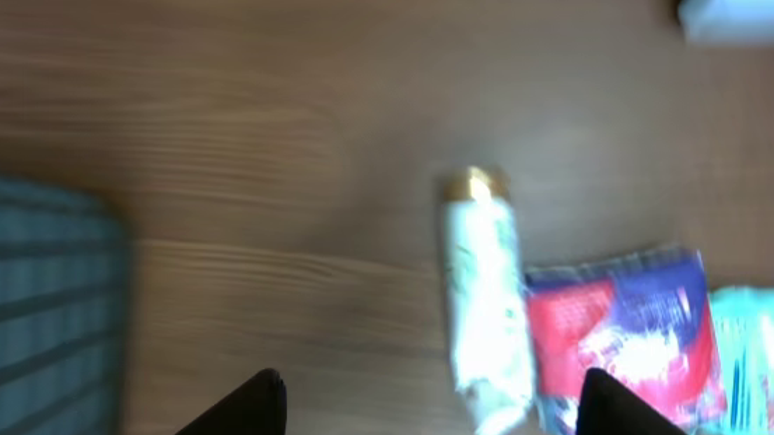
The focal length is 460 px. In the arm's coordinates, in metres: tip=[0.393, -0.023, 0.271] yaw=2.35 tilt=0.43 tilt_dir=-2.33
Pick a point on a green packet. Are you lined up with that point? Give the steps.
Green packet: pixel (752, 311)
Where the gripper would land: (426, 265)
Offset right in the image ≈ 0.246 m
Offset up in the image ≈ -0.028 m
Image right, in the arm's axes = (cos(yaw), sin(yaw)) = (cos(2.35), sin(2.35)) = (-0.703, 0.711)
Image up, in the arm's axes = (-sin(yaw), cos(yaw)) = (-0.711, -0.703)
Move = offset right × image right + offset up × image up = 0.246 × (-0.703, 0.711) + (-0.028) × (-0.711, -0.703) = (-0.153, 0.195) m
New position = tip + move = (0.393, -0.023) + (-0.153, 0.195) = (0.240, 0.172) m
Length of the move = √((-0.153)² + 0.195²) = 0.248 m
Lined up (within 0.02 m)? 0.248 ≥ 0.02, so no
